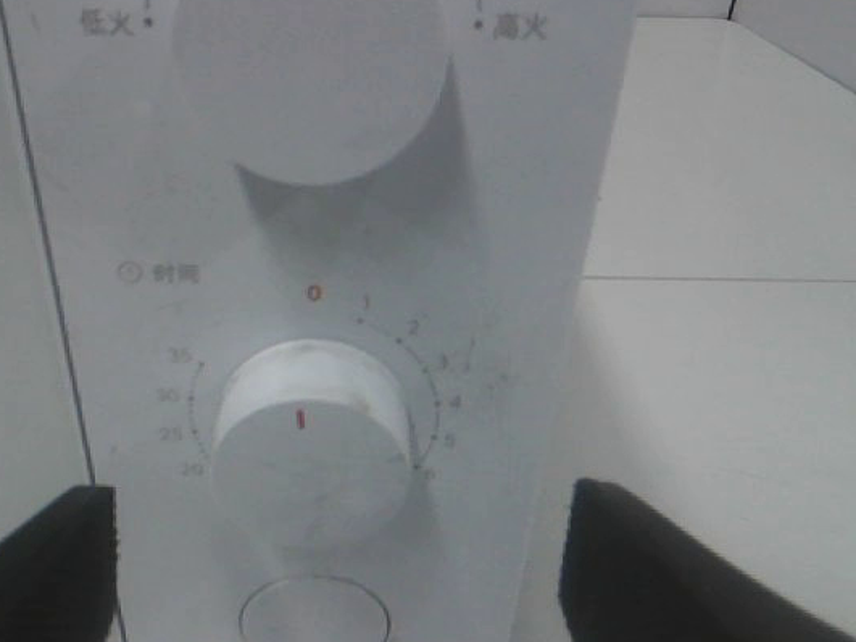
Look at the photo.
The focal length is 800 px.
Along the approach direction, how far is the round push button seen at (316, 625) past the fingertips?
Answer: Something like 0.055 metres.
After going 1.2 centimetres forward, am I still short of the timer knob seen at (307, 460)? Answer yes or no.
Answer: yes
